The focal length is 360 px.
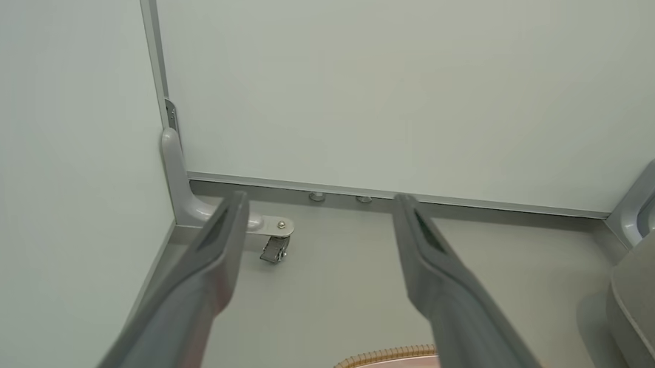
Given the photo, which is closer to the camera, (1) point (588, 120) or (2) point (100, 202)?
(2) point (100, 202)

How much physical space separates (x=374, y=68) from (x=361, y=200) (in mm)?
336

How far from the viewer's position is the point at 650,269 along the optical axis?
52.8cm

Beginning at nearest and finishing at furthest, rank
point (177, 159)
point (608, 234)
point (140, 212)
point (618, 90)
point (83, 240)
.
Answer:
point (83, 240) < point (140, 212) < point (177, 159) < point (618, 90) < point (608, 234)

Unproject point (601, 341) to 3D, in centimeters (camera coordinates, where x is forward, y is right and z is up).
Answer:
(63.9, 48.2, -27.7)

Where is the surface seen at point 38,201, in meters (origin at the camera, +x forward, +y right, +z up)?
(0.278, -0.235, -0.014)

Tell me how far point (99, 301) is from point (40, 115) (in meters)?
0.223

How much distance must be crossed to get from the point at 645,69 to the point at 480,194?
0.341m

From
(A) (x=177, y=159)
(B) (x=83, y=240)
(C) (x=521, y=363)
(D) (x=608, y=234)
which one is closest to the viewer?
(C) (x=521, y=363)

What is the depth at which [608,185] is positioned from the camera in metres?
0.758

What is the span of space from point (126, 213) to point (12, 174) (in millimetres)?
194

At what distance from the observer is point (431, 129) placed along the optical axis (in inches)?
26.30

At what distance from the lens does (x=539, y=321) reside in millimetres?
653

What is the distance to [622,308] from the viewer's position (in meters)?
0.558

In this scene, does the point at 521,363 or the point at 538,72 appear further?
the point at 538,72

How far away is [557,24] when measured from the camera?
21.99 inches

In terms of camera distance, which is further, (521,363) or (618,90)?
(618,90)

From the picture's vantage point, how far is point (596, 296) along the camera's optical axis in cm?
71.5

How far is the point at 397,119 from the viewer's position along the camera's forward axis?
0.653 meters

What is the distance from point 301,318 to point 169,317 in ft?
1.843

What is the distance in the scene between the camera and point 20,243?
0.262m

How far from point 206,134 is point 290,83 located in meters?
0.187

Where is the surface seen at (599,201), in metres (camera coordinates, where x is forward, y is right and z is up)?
(0.784, 0.580, -0.037)
